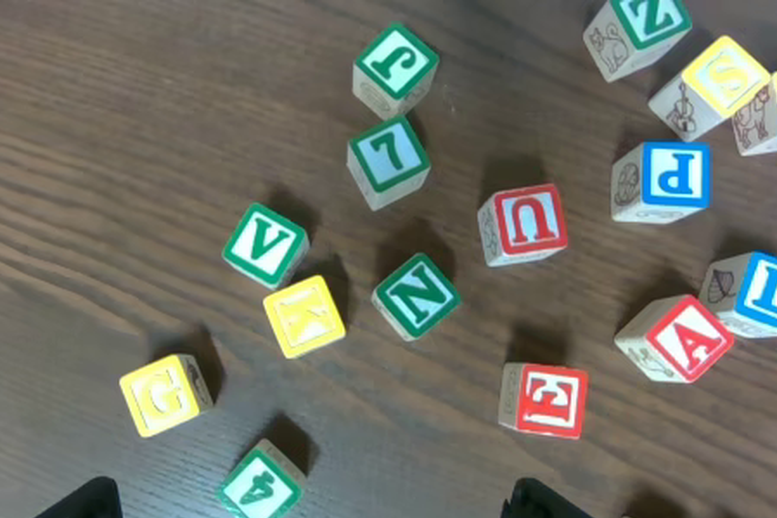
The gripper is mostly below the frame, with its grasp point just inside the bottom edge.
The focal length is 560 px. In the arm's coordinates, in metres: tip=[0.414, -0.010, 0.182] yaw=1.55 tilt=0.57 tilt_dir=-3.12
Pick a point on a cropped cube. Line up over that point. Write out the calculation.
Cropped cube: pixel (398, 61)
Going straight down, the gripper lands at: (317, 423)
Gap right in the picture ≈ 0.039 m
Gap up in the picture ≈ 0.172 m
Picture right, in the arm's axes = (cos(yaw), sin(yaw)) = (cos(1.55), sin(1.55)) = (0.021, 1.000)
Picture up, in the arm's axes = (-sin(yaw), cos(yaw)) = (-1.000, 0.021)
Move = gap right * picture right + gap up * picture up = 0.039 * (0.021, 1.000) + 0.172 * (-1.000, 0.021) = (-0.171, 0.043) m
Goal = tip + move = (0.414, -0.010) + (-0.171, 0.043) = (0.243, 0.033) m
Length of the move = sqrt((-0.171)^2 + 0.043^2) = 0.176 m
Lined up before the move (within 0.02 m)? 0.176 >= 0.02, so no
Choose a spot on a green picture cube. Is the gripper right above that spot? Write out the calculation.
Green picture cube: pixel (414, 297)
Going straight down, the gripper lands at: (317, 423)
Gap right in the picture ≈ 0.045 m
Gap up in the picture ≈ 0.059 m
Picture right, in the arm's axes = (cos(yaw), sin(yaw)) = (cos(1.55), sin(1.55)) = (0.021, 1.000)
Picture up, in the arm's axes = (-sin(yaw), cos(yaw)) = (-1.000, 0.021)
Move = gap right * picture right + gap up * picture up = 0.045 * (0.021, 1.000) + 0.059 * (-1.000, 0.021) = (-0.058, 0.046) m
Goal = tip + move = (0.414, -0.010) + (-0.058, 0.046) = (0.356, 0.036) m
Length of the move = sqrt((-0.058)^2 + 0.046^2) = 0.074 m
Lined up (within 0.02 m)? 0.074 >= 0.02, so no
